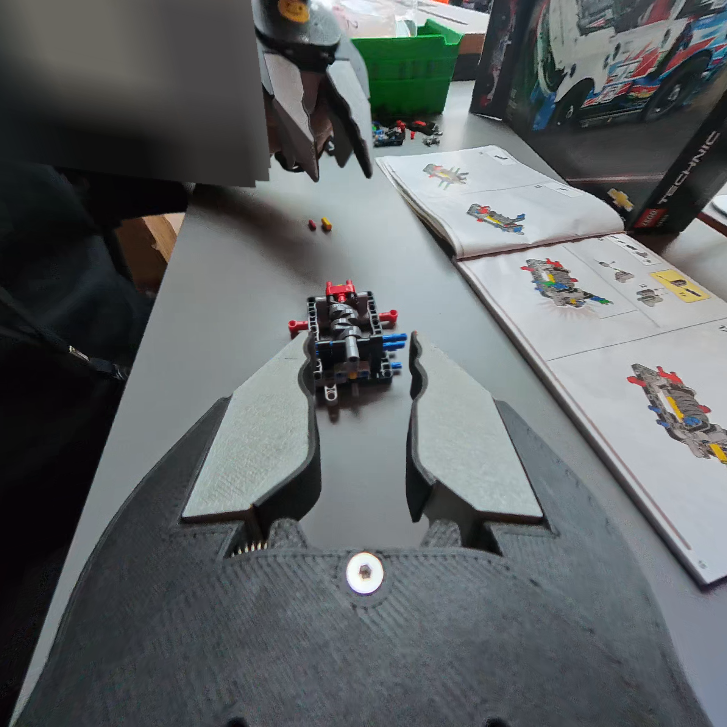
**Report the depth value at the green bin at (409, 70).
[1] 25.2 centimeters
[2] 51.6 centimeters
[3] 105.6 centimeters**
2

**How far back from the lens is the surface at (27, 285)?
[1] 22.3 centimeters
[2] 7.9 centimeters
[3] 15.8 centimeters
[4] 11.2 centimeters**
1

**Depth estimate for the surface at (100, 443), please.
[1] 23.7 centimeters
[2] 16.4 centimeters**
1

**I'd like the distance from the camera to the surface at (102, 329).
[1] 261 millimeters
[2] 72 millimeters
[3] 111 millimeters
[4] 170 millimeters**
1

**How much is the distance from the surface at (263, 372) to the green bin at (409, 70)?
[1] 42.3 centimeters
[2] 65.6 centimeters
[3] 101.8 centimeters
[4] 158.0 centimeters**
2

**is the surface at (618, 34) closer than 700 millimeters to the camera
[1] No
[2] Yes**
2

